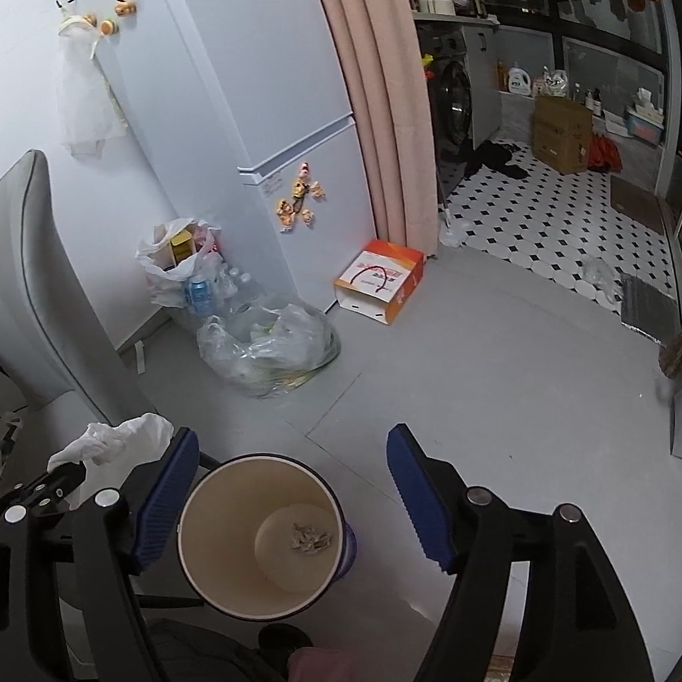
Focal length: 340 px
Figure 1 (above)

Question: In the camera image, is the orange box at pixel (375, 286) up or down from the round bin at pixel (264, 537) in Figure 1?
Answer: up

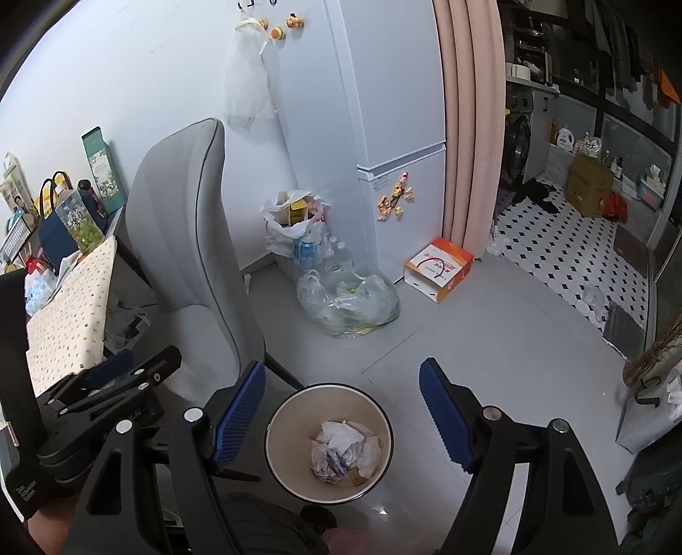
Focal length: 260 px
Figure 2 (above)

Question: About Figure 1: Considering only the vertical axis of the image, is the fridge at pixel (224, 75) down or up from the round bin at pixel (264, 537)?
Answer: up

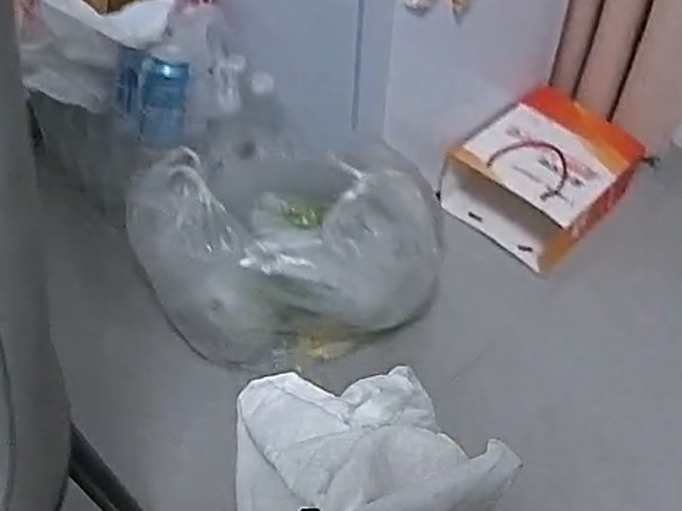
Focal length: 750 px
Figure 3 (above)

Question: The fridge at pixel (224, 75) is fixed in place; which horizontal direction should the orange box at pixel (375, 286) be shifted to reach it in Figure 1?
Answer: left

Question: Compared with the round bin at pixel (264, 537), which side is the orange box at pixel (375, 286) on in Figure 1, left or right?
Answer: right

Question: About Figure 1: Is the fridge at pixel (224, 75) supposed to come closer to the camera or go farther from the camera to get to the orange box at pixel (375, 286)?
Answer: farther

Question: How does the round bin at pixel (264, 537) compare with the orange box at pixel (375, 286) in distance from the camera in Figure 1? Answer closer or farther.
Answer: closer

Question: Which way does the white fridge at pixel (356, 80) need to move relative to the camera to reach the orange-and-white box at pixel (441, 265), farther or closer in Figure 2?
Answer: farther

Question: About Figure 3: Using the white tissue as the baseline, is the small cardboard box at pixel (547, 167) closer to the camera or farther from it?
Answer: farther

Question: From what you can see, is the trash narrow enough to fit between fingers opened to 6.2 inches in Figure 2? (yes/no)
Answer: No

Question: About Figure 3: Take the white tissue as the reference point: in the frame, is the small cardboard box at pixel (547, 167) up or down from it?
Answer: up

